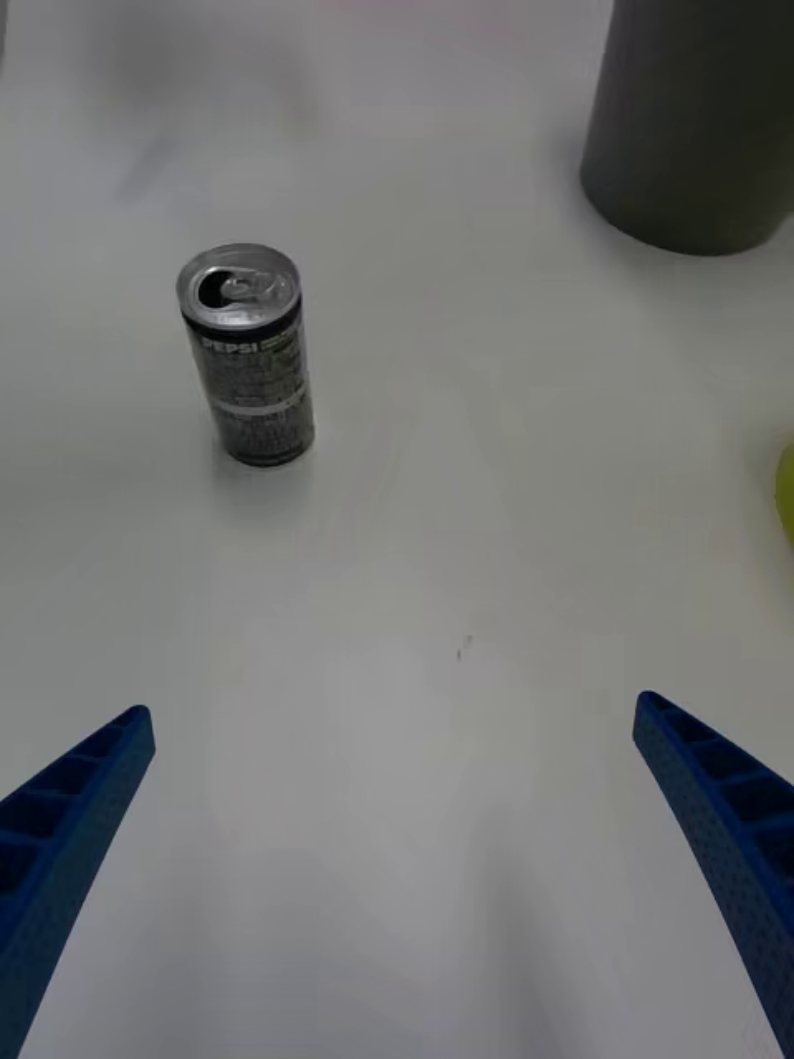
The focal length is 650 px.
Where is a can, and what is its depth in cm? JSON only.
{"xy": [243, 321], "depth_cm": 26.2}
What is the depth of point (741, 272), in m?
0.451
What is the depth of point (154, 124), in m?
0.486
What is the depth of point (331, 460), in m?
0.350
